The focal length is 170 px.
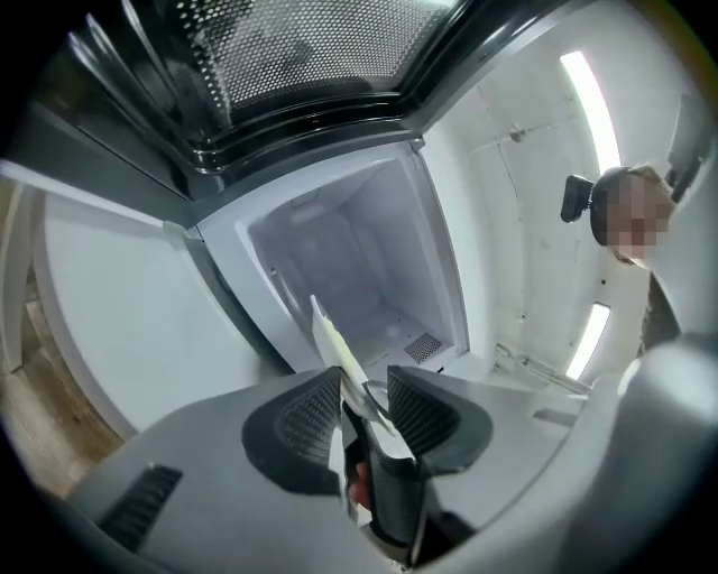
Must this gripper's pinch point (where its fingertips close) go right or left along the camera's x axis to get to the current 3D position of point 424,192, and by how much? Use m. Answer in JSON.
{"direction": "right", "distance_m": 0.063}

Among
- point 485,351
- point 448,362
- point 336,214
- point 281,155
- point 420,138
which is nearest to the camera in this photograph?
point 281,155

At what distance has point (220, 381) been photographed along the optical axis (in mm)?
84

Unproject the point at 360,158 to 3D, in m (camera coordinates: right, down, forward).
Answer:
(0.000, -0.122, 0.140)

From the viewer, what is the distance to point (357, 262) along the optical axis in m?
0.429

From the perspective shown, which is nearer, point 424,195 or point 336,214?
point 424,195

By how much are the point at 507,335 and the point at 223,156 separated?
3629 millimetres

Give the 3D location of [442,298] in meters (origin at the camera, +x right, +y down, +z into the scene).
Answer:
(0.114, 0.017, 0.225)

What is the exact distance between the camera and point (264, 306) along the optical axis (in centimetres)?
14.2

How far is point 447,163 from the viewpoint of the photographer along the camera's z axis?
1444 mm

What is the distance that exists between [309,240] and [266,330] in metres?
0.278

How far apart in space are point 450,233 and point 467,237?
1.954 metres

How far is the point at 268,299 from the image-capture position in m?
0.143

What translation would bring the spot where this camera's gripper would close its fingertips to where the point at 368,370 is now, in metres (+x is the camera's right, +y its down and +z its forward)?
(0.005, 0.095, 0.171)

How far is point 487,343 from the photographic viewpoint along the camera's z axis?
2435 mm

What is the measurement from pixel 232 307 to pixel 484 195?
2.629m

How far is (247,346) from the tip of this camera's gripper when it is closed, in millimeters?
120

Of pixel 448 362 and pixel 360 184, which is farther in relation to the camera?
pixel 448 362

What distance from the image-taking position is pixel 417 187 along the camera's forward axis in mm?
167

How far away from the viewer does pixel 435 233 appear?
18.7 centimetres

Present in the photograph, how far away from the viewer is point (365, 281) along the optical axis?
1.463 ft

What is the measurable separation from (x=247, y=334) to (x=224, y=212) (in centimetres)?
11.4

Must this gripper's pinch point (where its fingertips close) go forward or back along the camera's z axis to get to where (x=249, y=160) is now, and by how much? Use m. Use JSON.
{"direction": "back", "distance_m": 0.030}

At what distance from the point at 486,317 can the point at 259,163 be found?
9.674 feet

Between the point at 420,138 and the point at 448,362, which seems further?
the point at 448,362

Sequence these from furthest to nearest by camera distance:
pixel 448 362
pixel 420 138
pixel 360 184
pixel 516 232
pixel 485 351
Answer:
1. pixel 485 351
2. pixel 516 232
3. pixel 448 362
4. pixel 360 184
5. pixel 420 138

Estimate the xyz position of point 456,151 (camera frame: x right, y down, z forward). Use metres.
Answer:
(1.060, -1.508, 1.459)
